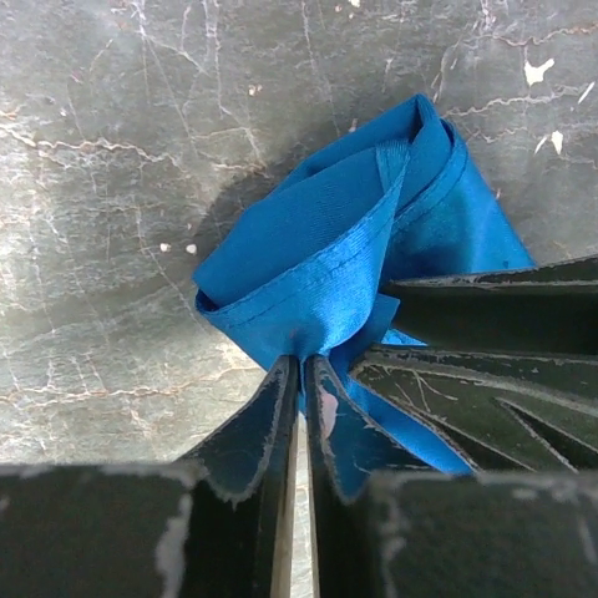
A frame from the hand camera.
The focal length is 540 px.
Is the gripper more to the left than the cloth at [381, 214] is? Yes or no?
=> yes
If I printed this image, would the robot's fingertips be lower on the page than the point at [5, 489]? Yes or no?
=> no
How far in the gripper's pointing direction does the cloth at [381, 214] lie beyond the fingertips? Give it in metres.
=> 0.015
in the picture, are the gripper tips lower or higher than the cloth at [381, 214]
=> lower
